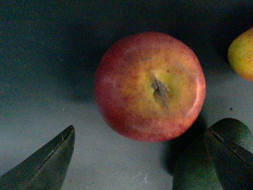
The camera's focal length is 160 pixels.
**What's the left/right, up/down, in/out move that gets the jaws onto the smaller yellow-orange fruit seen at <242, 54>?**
You'd move 3.4 in right, 1.4 in up and 2.1 in forward.

